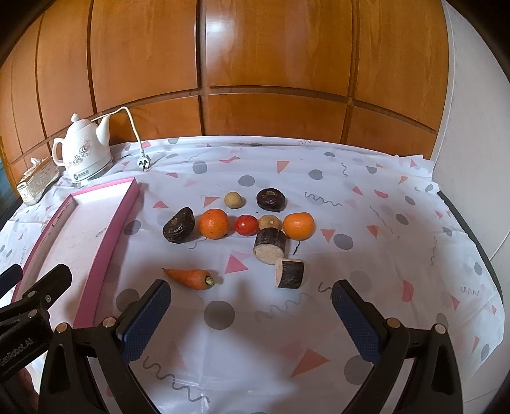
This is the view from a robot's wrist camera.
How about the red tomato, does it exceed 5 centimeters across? no
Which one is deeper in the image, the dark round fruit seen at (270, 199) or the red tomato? dark round fruit
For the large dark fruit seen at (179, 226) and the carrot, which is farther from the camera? large dark fruit
